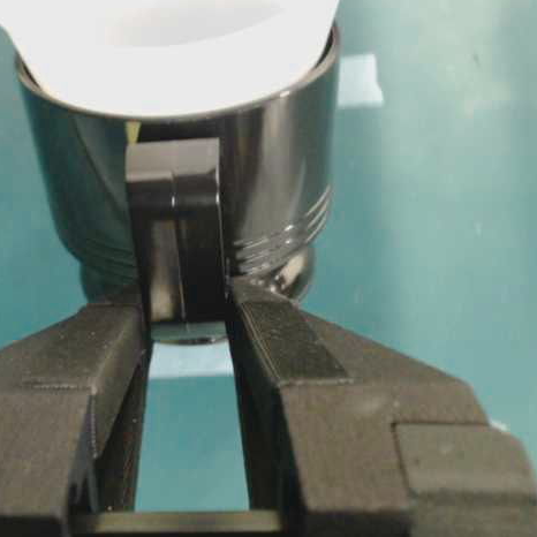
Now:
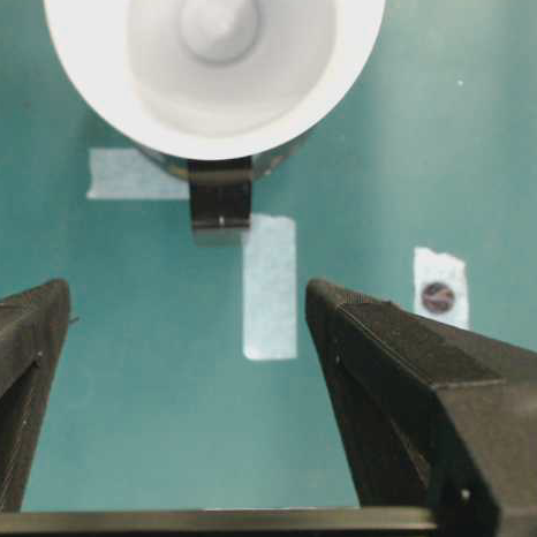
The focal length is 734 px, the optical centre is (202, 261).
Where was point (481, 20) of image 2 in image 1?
[495, 157]
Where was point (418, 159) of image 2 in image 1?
[443, 314]
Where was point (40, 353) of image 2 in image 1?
on the gripper
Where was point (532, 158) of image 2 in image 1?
out of view
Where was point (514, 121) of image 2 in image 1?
out of view
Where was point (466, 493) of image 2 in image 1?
on the gripper
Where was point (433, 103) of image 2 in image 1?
[453, 251]
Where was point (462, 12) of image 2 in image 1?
[474, 150]
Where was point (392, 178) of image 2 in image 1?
[415, 337]
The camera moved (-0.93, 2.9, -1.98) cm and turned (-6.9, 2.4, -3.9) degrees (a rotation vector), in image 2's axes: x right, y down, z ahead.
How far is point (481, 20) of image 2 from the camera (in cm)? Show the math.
In image 1: (495, 157)
Lens distortion: small
Without the rotation = (495, 157) rotated by (6.9, -2.4, 3.9) degrees = (476, 87)
Shift in y = 87 - 20 = 67 px
Pixels from centre = 87 - 261 = -174 px
Depth = (focal length × move down - pixels from centre × move ahead) / shift = (734 × 2.9 - (-174) × (-1.98)) / 67 = (2128.6 - 344.52) / 67 = 1784.08 / 67 = 26.6 cm
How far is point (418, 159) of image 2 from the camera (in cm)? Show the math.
In image 1: (443, 314)
Lens distortion: small
Without the rotation = (443, 314) rotated by (6.9, -2.4, 3.9) degrees = (408, 240)
Shift in y = 240 - 159 = 81 px
Pixels from centre = 240 - 261 = -21 px
Depth = (focal length × move down - pixels from centre × move ahead) / shift = (734 × 2.9 - (-21) × (-1.98)) / 81 = (2128.6 - 41.58) / 81 = 2087.02 / 81 = 25.8 cm
